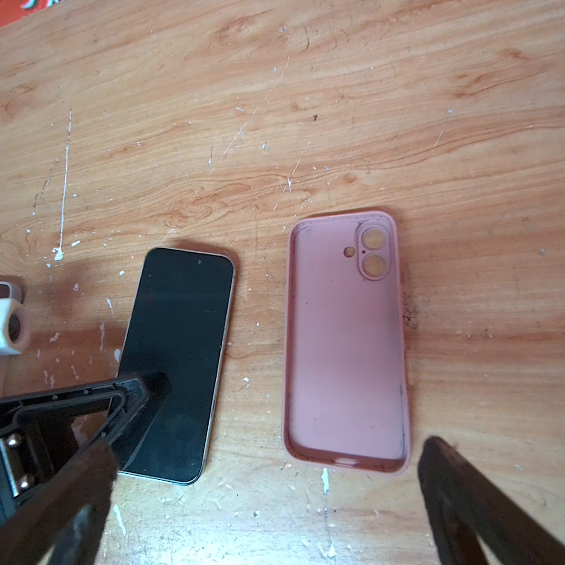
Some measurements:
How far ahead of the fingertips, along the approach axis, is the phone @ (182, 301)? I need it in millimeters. 148 mm
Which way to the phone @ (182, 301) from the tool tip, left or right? Left
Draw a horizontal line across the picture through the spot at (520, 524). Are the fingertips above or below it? Above
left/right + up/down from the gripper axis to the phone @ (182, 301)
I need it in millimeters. Left 63 mm, down 40 mm
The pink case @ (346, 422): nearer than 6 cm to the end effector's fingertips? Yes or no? No
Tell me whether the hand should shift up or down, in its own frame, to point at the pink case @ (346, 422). Down
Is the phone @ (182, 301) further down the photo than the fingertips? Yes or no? No
